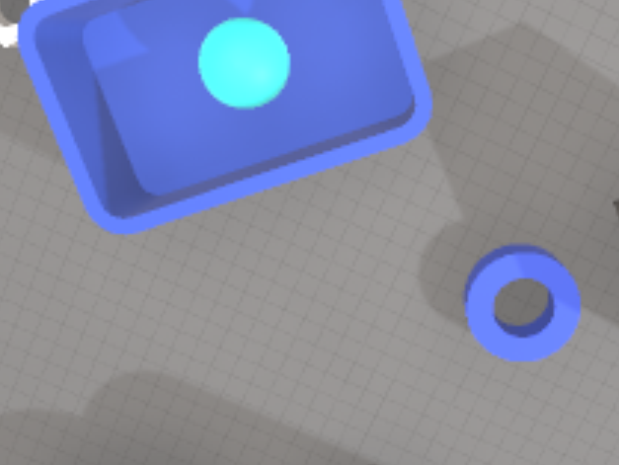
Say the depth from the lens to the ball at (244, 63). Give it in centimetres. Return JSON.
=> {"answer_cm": 39.1}
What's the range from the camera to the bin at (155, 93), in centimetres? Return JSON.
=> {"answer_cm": 44.1}
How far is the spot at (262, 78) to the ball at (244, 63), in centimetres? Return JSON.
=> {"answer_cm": 1.1}
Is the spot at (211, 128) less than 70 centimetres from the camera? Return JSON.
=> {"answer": true}
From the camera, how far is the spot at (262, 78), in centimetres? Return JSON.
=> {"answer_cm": 39.6}
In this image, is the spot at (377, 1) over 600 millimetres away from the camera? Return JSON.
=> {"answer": false}
